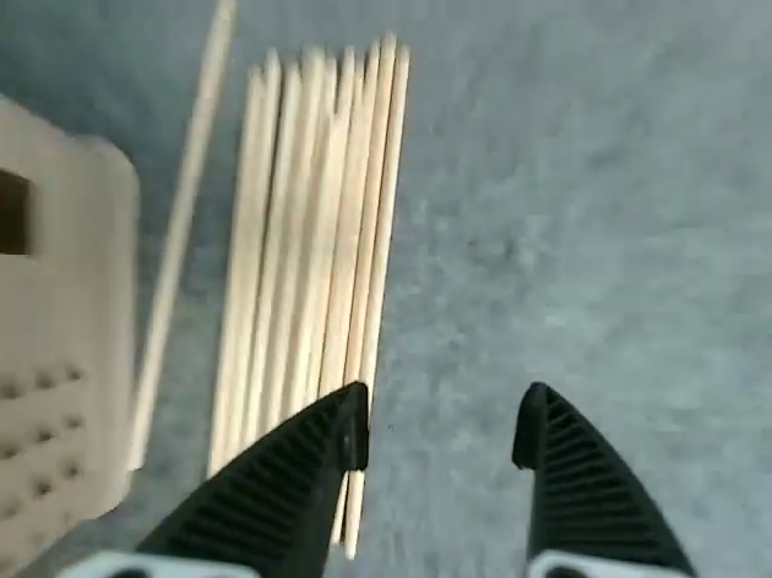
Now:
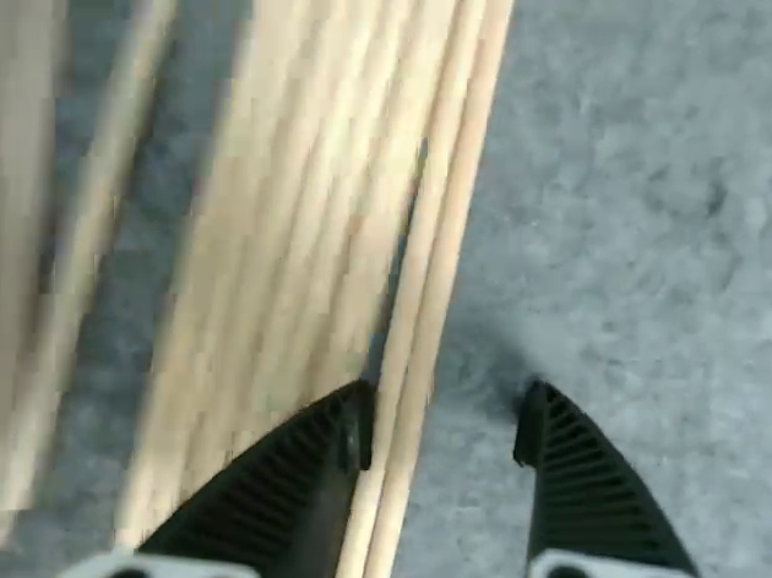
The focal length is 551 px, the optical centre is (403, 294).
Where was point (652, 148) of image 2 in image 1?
[468, 228]
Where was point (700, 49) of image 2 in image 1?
[487, 171]
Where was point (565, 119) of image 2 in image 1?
[417, 217]
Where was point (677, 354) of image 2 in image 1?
[501, 342]
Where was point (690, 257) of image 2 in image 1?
[499, 285]
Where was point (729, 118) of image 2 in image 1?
[509, 206]
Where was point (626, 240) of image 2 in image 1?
[462, 280]
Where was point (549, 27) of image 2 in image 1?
[402, 170]
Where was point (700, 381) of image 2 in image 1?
[517, 356]
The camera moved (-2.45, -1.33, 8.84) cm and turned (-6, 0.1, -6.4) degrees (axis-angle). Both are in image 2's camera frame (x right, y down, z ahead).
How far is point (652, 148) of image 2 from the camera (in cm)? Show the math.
Same point in image 1: (468, 228)
Lens distortion: small
With the camera's turn undone = (468, 228) rotated by (6, -0.1, 6.4) degrees = (478, 176)
Disparity in x = 478 - 652 = -174 px
Pixels from centre = 478 - 403 = 75 px
Depth = (focal length · move right - pixels from centre · move ahead) / disparity = (551 · (-2.45) - 75 · 8.84) / (-174) = (-1349.95 - 663) / (-174) = -2012.95 / (-174) = 11.6 cm
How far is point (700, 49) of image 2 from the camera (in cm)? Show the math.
Same point in image 1: (487, 171)
Lens distortion: small
With the camera's turn undone = (487, 171) rotated by (6, -0.1, 6.4) degrees = (505, 119)
Disparity in x = 505 - 700 = -195 px
Pixels from centre = 505 - 403 = 102 px
Depth = (focal length · move right - pixels from centre · move ahead) / disparity = (551 · (-2.45) - 102 · 8.84) / (-195) = (-1349.95 - 901.68) / (-195) = -2251.63 / (-195) = 11.5 cm
